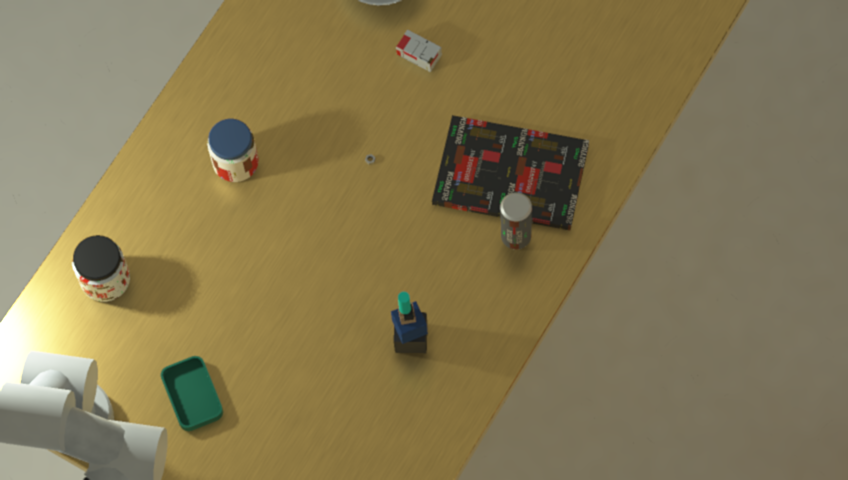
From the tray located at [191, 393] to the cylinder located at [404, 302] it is 1.4ft.
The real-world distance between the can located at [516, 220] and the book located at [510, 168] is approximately 0.6ft.
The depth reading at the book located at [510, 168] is 14.7ft.
